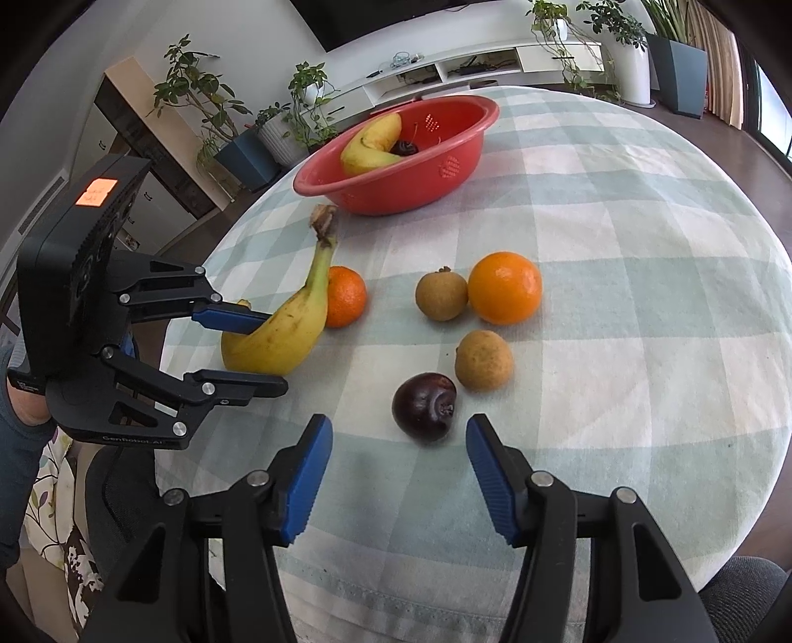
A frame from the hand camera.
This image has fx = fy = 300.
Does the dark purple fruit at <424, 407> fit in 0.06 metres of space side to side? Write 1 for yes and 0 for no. 1
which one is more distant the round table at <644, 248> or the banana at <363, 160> the banana
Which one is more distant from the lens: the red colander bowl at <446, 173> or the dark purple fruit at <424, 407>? the red colander bowl
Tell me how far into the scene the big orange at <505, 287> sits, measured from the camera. approx. 0.129 metres
